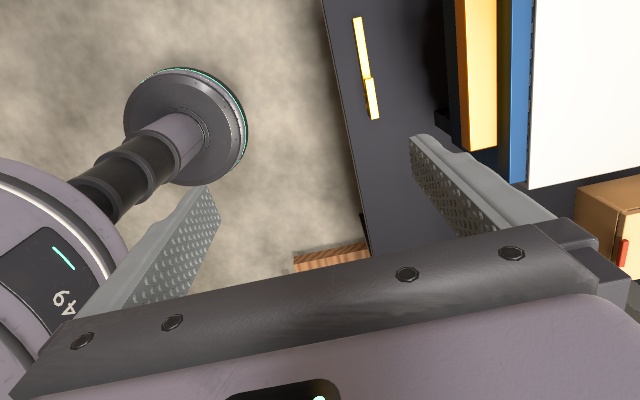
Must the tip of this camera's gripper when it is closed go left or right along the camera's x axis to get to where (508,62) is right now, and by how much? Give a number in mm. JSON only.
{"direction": "right", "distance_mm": 189}

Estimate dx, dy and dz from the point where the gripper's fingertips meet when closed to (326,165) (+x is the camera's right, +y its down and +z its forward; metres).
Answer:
(0.035, -0.148, 1.361)

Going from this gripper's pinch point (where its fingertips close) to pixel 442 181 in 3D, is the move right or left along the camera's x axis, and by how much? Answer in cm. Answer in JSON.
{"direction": "right", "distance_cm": 5.4}

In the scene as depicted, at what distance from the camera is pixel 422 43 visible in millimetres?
586

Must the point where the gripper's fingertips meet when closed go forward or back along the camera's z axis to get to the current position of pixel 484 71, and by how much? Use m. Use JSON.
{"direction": "forward", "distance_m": 0.165}

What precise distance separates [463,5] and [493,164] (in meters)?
0.181

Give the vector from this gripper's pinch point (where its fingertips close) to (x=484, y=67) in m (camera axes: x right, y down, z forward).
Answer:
(0.176, -0.127, 0.163)

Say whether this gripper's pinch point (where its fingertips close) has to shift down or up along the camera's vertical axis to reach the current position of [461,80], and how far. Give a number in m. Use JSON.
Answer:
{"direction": "up", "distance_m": 0.120}

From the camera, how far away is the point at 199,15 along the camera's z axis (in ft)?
4.169

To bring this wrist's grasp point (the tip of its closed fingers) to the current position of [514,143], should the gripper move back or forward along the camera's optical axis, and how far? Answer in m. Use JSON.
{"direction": "forward", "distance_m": 0.175}

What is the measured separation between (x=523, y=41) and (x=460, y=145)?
0.641ft

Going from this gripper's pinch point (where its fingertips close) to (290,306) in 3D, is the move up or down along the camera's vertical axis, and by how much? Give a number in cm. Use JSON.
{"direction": "down", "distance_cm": 3.2}

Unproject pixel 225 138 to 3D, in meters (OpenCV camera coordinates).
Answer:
(-0.339, -0.220, 1.204)

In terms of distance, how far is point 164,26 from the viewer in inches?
50.51

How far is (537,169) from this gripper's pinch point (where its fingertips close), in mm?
307

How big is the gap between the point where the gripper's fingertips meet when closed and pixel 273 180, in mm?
1404

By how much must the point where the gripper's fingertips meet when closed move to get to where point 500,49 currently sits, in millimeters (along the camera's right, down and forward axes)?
(186, -140, 151)

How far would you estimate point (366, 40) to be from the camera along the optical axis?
0.581m

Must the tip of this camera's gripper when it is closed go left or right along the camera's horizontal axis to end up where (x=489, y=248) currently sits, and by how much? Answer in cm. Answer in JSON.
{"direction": "right", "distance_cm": 4.0}

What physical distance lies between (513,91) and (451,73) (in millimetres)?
153
